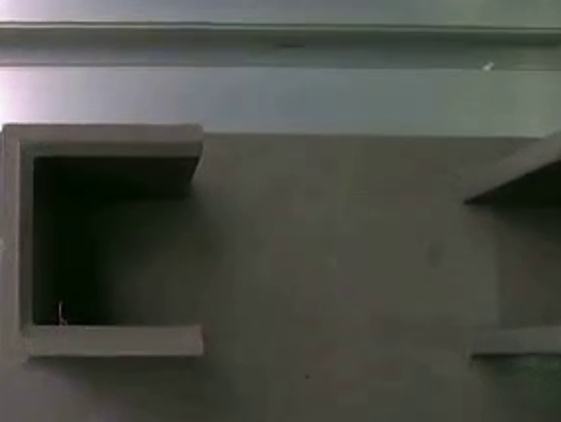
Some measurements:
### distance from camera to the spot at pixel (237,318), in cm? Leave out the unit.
16.6

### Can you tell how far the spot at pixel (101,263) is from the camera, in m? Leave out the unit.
0.163

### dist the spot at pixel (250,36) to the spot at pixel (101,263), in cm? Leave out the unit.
6.3

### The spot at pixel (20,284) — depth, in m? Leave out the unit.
0.120

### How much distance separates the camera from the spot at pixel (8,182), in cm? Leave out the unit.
12.4

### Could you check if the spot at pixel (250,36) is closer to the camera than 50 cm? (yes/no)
Yes.

